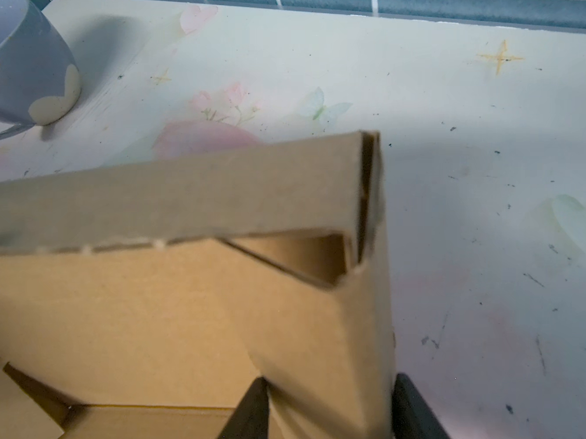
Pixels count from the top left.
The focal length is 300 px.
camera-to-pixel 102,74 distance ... 38.4 centimetres
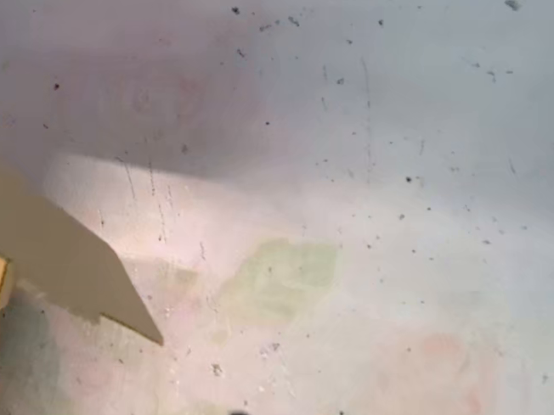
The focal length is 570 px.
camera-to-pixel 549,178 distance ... 25.7 centimetres
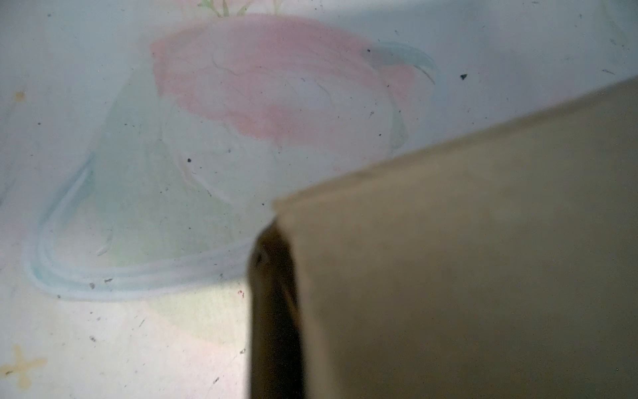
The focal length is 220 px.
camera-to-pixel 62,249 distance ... 13.2 centimetres
